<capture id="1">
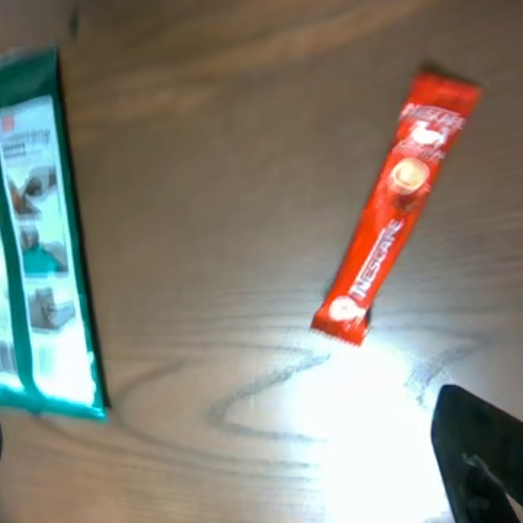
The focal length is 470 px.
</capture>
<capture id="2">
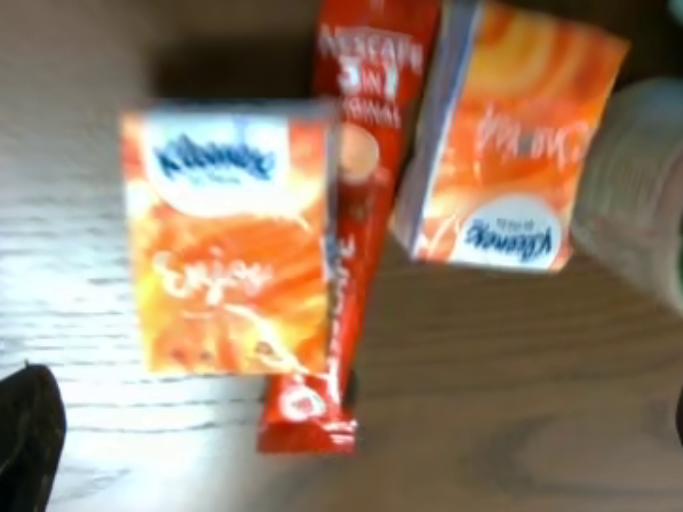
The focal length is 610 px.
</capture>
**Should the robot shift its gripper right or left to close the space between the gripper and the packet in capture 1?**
right

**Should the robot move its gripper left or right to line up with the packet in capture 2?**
right

